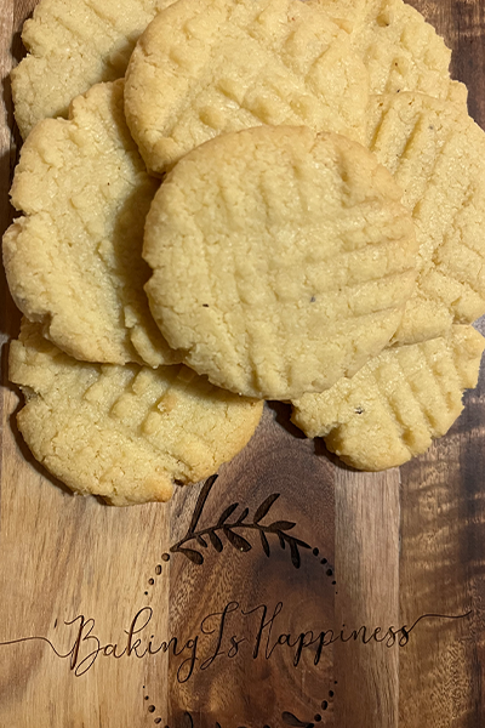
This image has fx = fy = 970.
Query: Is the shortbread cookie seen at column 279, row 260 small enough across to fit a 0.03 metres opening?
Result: no
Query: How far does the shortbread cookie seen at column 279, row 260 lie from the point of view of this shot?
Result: approx. 0.238 metres
